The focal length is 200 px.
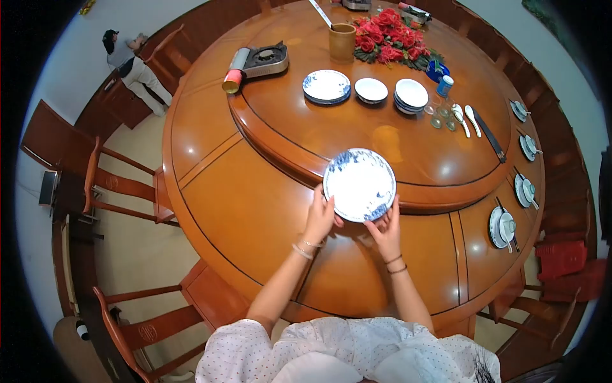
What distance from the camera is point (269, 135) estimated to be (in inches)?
23.38

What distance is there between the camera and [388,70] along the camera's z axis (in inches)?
25.82

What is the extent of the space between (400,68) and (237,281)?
1033 mm

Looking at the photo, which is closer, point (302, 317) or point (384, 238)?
point (384, 238)

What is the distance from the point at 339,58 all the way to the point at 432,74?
15.88 inches

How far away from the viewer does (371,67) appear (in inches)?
26.33

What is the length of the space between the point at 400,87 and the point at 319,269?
61.3cm

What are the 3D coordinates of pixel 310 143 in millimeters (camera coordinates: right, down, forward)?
(-18, -153, 560)

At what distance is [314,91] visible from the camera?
587 millimetres

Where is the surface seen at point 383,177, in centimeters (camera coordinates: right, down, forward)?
(15.3, -4.2, 42.4)

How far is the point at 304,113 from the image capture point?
0.603m

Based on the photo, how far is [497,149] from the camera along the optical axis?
516 millimetres

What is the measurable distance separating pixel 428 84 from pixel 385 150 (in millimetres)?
436

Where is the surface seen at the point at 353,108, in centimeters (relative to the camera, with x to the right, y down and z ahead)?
(12.2, -28.7, 59.3)

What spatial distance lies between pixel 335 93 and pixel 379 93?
0.145m

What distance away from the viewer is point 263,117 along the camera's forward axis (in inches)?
24.59

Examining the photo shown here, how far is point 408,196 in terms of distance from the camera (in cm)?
49.7

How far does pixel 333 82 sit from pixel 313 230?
1.685 feet

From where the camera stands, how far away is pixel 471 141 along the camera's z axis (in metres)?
0.534
